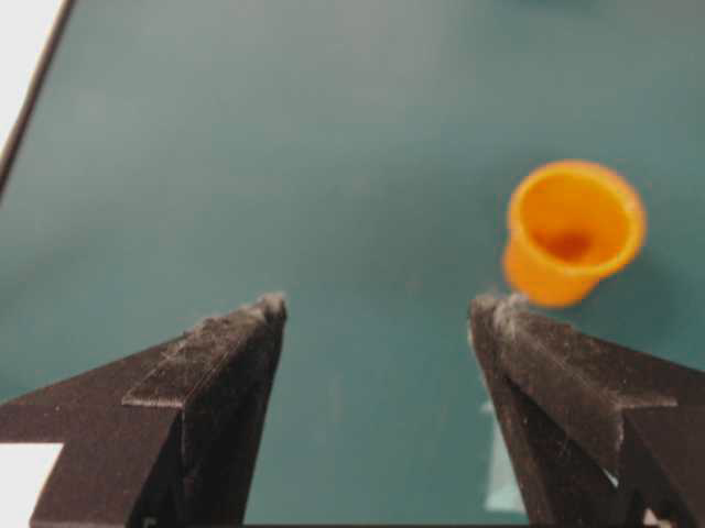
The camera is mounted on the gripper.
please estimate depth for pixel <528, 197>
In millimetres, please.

325 millimetres

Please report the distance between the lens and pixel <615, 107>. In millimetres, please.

396 millimetres

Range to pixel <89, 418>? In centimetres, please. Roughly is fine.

9 centimetres

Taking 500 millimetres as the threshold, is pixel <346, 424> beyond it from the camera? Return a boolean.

false

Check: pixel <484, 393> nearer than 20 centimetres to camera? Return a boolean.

false

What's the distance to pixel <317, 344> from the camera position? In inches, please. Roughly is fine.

14 inches

